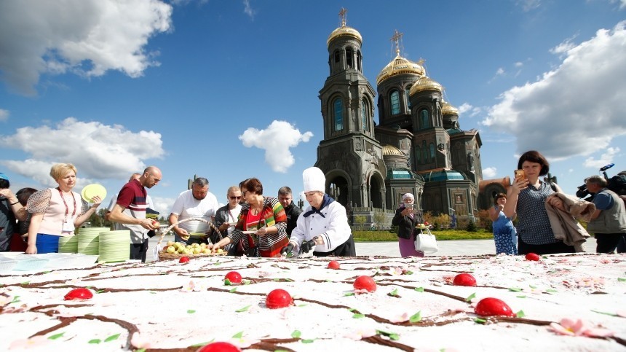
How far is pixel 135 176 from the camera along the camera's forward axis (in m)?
5.52

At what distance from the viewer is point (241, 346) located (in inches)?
44.6

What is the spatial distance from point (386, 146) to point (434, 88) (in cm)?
1138

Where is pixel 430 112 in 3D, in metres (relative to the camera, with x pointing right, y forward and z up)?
(16.87, 44.28, 9.09)

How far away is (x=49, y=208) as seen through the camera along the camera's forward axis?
3992mm

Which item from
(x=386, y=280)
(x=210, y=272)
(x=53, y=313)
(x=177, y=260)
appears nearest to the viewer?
(x=53, y=313)

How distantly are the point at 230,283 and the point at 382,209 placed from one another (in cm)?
3169

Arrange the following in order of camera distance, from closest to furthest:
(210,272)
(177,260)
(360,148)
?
1. (210,272)
2. (177,260)
3. (360,148)

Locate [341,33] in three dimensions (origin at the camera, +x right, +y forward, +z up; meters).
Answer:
(3.38, 37.22, 17.12)

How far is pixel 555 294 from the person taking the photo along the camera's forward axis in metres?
1.93

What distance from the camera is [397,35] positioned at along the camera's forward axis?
52.4 m

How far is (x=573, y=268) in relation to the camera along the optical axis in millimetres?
2758

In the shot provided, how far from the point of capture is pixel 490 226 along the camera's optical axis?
30.1 metres

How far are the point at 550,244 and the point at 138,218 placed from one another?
579cm

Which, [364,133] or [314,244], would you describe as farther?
[364,133]

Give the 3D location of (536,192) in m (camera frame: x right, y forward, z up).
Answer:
(2.90, 4.00, -0.22)

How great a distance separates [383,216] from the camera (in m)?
30.7

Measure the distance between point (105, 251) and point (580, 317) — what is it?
169 inches

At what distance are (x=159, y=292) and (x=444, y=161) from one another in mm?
45349

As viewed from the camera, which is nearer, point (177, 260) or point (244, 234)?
point (177, 260)

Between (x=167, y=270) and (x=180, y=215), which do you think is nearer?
(x=167, y=270)

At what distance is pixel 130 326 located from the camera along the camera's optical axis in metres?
1.36

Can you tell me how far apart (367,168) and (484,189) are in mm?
23989
